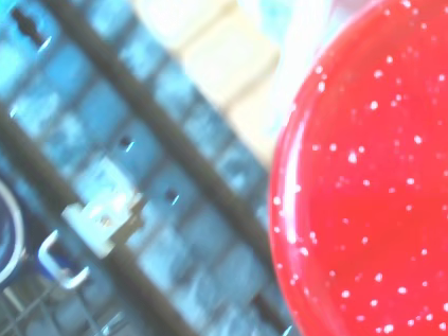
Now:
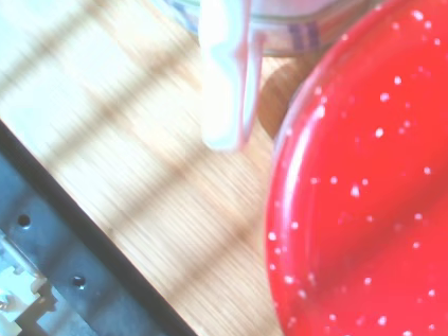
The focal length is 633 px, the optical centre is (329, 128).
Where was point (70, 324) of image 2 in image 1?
[157, 243]
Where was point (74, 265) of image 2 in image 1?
[167, 181]
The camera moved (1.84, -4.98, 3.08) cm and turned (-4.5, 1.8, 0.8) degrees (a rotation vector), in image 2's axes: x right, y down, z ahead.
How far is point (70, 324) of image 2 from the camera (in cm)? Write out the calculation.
In image 1: (157, 243)
Lens distortion: small
Without the rotation = (157, 243) rotated by (4.5, -1.8, -0.8) degrees = (139, 196)
Disparity in y = 196 - 324 = -128 px
Pixels from centre = 196 - 128 = 68 px
Depth = (focal length × move down - pixels from centre × move ahead) / disparity = (633 × (-4.98) - 68 × 3.08) / (-128) = (-3152.34 - 209.44) / (-128) = -3361.78 / (-128) = 26.3 cm
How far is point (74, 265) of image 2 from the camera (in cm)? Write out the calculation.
In image 1: (167, 181)
Lens distortion: small
Without the rotation = (167, 181) rotated by (4.5, -1.8, -0.8) degrees = (147, 134)
Disparity in y = 134 - 265 = -131 px
Pixels from centre = 134 - 128 = 6 px
Depth = (focal length × move down - pixels from centre × move ahead) / disparity = (633 × (-4.98) - 6 × 3.08) / (-131) = (-3152.34 - 18.48) / (-131) = -3170.82 / (-131) = 24.2 cm
